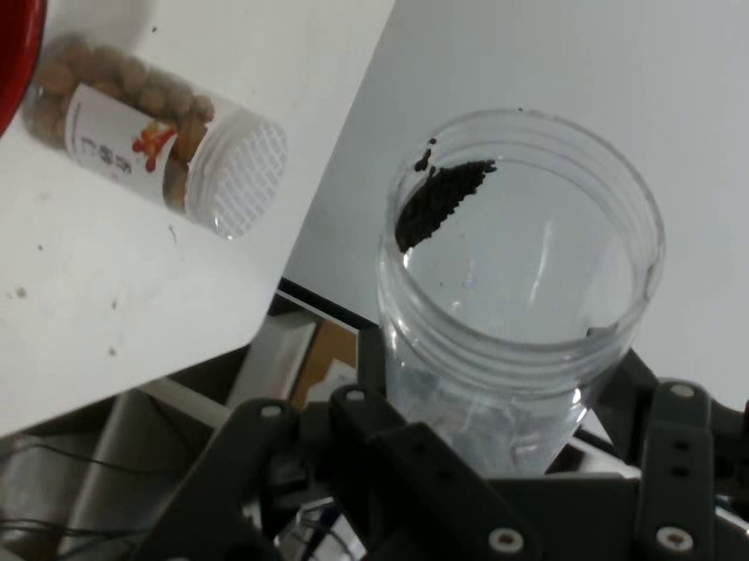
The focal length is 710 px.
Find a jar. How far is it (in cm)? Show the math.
Position in the image: (183, 146)
Endpoints: (127, 187), (181, 79)
Apparent span = sqrt((181 - 127)^2 + (187 - 79)^2) = 121 px
Actual span ≈ 6.1 cm
Depth = focal length * actual span / apparent span = 710 * 6.1 / 121 = 35.8 cm
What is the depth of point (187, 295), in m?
0.617
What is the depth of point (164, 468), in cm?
139.8
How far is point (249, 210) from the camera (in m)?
0.372
